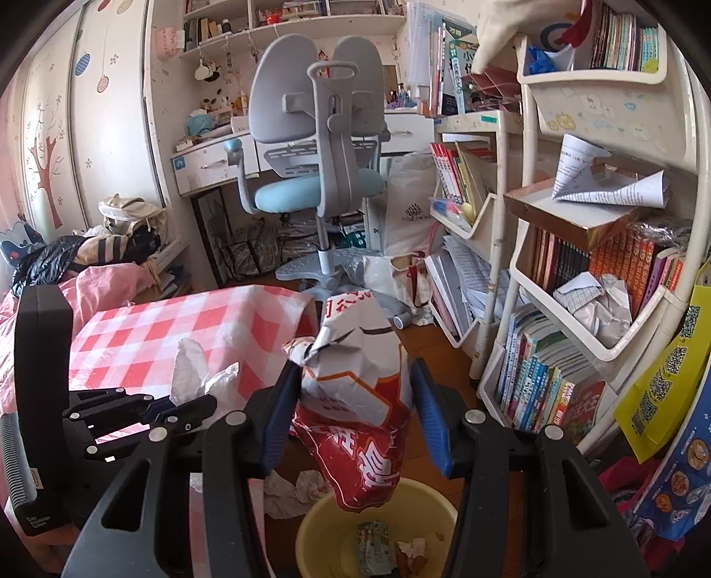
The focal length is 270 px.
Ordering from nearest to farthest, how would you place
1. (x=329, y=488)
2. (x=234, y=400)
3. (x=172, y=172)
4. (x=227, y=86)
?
(x=234, y=400)
(x=329, y=488)
(x=172, y=172)
(x=227, y=86)

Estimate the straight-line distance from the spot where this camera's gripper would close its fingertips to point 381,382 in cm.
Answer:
2.4

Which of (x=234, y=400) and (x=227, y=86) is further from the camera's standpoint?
(x=227, y=86)

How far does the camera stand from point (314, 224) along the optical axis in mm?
1497

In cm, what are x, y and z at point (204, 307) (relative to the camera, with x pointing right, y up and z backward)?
(-26.4, -1.4, -42.9)

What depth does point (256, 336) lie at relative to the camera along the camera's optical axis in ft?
1.322

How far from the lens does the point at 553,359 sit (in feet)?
1.453

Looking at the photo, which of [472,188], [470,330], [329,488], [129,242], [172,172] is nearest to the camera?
[329,488]

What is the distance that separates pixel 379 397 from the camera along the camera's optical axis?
0.347 ft

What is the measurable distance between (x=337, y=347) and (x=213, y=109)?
1731mm

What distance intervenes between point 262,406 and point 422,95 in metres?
0.773

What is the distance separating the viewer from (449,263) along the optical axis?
76.0cm

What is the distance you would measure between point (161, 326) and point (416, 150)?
115.6 centimetres

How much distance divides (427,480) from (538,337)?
1.327 feet

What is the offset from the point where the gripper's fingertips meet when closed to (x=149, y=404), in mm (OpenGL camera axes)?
(-145, -37, -11)

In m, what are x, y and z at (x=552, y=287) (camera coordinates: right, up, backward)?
(0.363, 0.022, -0.409)

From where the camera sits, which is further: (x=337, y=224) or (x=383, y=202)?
(x=337, y=224)

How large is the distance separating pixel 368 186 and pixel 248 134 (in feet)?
2.218

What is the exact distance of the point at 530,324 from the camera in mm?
503

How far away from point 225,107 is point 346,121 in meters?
1.147

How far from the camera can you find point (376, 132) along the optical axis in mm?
666

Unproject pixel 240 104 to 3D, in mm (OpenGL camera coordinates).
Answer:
(-679, 1151, -1214)

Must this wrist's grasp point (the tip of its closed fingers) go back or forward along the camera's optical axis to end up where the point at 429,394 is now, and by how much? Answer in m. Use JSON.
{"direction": "back", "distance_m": 0.033}

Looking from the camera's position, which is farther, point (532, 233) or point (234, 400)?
point (532, 233)

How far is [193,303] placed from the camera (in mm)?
444

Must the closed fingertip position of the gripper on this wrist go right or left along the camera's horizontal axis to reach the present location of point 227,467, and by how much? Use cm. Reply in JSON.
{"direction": "left", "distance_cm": 3.4}

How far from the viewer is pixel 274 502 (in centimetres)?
47.1
